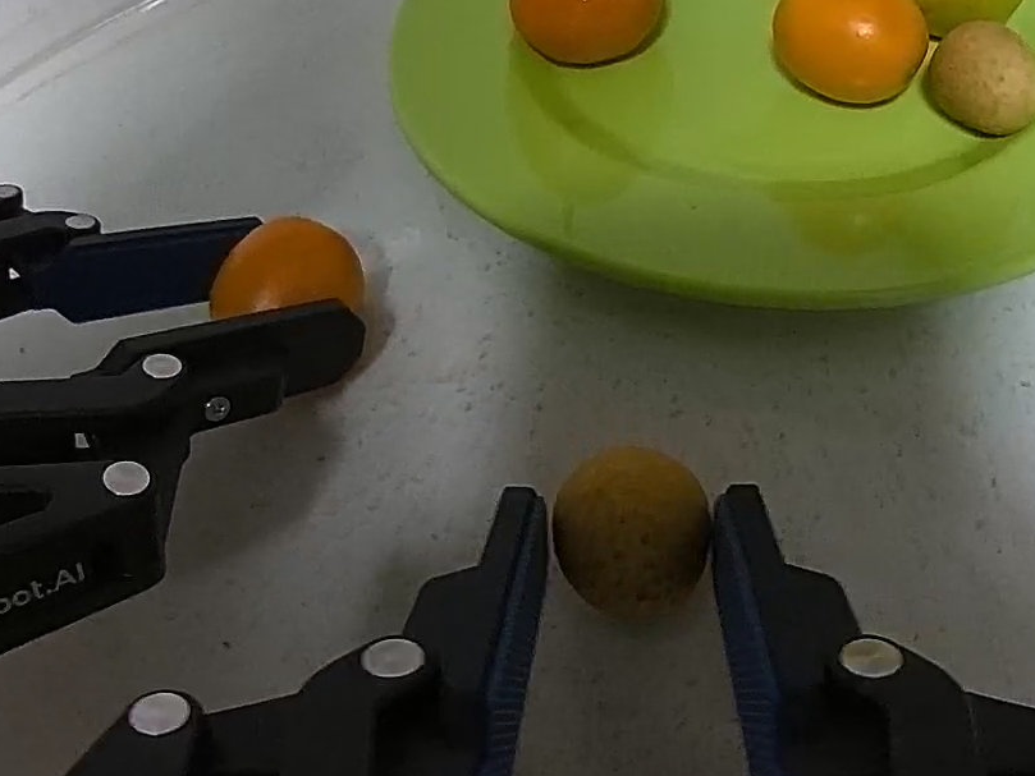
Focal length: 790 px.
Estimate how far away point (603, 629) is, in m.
0.126
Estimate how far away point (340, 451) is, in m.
0.153
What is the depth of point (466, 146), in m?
0.175
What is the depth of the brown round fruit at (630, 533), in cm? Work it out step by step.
Physical span ≈ 2.7 cm
Edges: (630, 446), (630, 619)
Span in the image = 619 - 446 = 173 px
Depth = focal length × physical span / span in the image = 790 × 2.7 / 173 = 12.3 cm
